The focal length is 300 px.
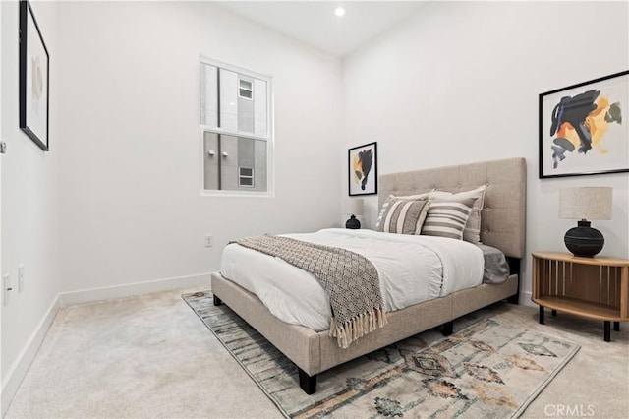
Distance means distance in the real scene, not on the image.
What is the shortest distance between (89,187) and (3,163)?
161 centimetres

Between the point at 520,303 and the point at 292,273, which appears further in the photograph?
the point at 520,303

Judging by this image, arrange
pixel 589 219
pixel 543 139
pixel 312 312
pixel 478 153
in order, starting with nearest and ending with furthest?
1. pixel 312 312
2. pixel 589 219
3. pixel 543 139
4. pixel 478 153

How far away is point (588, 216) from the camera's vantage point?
78.3 inches

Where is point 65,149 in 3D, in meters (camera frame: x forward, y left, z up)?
(2.69, 2.25, 0.55)

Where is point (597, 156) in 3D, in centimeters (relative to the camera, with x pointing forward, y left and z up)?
(228, -216, 40)

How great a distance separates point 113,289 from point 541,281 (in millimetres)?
3777

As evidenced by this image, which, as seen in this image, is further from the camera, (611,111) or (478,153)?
(478,153)

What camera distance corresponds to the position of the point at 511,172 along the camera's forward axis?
2.66 metres

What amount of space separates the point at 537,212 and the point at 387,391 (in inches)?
85.5

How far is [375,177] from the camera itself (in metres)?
4.12

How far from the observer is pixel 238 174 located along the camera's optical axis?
12.6 ft

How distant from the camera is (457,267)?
209 centimetres

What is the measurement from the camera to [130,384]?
1.48 m

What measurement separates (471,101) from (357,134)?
1.68 metres

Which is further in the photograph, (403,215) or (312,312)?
(403,215)

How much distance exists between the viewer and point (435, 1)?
11.0 ft

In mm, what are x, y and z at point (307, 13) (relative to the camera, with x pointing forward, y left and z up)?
(3615, 89, 2378)

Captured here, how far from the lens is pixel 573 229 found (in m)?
2.12

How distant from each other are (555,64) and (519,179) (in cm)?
98

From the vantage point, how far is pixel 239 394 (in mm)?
1393

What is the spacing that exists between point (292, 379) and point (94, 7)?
363 cm

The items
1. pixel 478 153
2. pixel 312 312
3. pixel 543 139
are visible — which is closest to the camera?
pixel 312 312
